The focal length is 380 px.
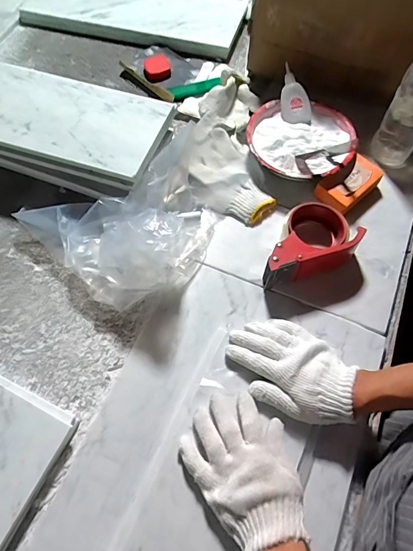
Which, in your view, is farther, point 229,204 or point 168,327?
point 229,204

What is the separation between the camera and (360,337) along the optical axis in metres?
0.515

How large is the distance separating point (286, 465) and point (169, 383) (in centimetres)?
16.7

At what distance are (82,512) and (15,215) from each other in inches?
16.37

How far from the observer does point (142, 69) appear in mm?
776

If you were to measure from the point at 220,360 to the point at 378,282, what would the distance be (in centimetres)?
25.0

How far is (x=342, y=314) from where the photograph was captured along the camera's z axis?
1.721 ft

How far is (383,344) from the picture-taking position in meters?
0.511

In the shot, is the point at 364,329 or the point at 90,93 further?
the point at 90,93

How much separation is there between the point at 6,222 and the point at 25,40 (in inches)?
18.82

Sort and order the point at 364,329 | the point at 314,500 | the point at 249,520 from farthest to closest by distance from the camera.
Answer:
1. the point at 364,329
2. the point at 314,500
3. the point at 249,520

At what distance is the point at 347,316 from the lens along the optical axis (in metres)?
0.524

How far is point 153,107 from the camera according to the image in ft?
1.935

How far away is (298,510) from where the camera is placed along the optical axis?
0.397 metres

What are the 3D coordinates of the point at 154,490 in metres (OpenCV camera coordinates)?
(-0.058, 0.243, 0.441)

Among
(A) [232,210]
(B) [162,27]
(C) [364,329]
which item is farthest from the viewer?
(B) [162,27]

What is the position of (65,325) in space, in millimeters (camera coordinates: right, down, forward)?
(-198, 70, 542)

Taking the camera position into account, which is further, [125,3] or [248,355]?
[125,3]

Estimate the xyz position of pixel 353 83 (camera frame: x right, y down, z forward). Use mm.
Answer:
(271, -353, 689)

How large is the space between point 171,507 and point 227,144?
20.64 inches

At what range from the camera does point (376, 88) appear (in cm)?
67.7

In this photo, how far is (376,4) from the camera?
56.1 cm

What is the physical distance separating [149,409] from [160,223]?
0.231 metres
